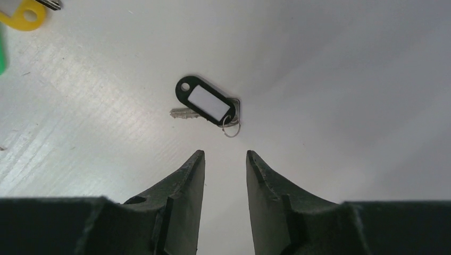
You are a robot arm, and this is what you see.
In a copy of this image mirrored left-to-right, is the black tag near x=206, y=104 to the right or left of the yellow tag near x=21, y=13?
=> Left.
If a divider is placed between the black tag near x=206, y=104 and the yellow tag near x=21, y=13, on which side of it in the image does the yellow tag near x=21, y=13 end up, left or right?
=> Left.
